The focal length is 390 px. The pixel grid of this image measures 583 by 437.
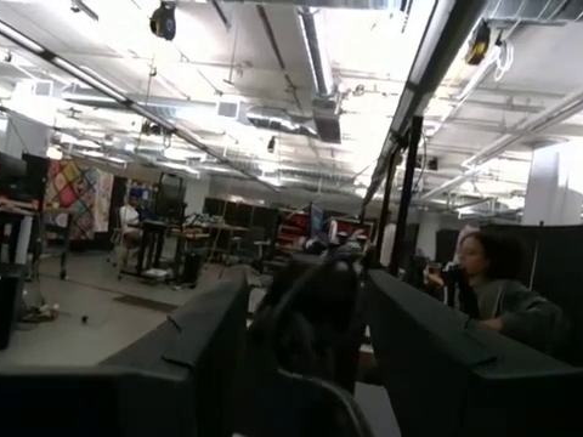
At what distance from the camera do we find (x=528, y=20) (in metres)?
2.208

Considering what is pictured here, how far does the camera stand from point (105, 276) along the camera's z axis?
561.3cm

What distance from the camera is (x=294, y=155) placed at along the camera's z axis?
5.619 metres

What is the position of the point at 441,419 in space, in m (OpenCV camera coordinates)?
(0.026, 0.035, 0.068)

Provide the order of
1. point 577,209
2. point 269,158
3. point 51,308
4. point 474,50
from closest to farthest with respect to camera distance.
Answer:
point 474,50 < point 51,308 < point 577,209 < point 269,158

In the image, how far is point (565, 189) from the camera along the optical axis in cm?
430.7

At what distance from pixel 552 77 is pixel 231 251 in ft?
13.924

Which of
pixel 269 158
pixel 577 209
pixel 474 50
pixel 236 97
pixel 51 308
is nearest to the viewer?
pixel 474 50

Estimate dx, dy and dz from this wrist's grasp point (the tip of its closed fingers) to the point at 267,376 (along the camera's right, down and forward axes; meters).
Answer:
(-0.020, 0.072, 0.117)

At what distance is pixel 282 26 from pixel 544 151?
3.236m

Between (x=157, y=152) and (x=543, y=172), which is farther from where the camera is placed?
(x=157, y=152)

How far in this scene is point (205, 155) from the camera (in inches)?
229.99

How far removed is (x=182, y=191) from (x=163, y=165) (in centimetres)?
51.5

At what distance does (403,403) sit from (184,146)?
610.5 centimetres

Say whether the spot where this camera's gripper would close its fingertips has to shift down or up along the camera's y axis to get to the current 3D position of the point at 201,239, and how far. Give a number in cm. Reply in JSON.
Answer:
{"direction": "down", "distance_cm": 29.7}

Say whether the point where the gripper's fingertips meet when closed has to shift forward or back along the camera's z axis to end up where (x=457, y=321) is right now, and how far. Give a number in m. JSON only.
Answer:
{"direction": "back", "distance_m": 0.035}

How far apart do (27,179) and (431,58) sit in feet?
13.267

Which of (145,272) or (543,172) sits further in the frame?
(145,272)

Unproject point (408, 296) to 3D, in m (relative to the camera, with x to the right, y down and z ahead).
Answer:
(0.025, 0.017, 0.086)

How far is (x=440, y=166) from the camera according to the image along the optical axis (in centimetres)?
532.7

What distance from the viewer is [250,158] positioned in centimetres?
571.5

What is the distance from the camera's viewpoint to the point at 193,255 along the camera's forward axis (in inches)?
228.71

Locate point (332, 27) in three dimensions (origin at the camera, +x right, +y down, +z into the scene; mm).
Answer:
(331, -1577, 3253)

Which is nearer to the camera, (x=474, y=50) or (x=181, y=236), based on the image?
(x=474, y=50)

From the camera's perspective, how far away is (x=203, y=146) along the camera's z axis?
5740mm

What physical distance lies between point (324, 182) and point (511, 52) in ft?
9.445

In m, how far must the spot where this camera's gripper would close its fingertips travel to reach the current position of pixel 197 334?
0.048
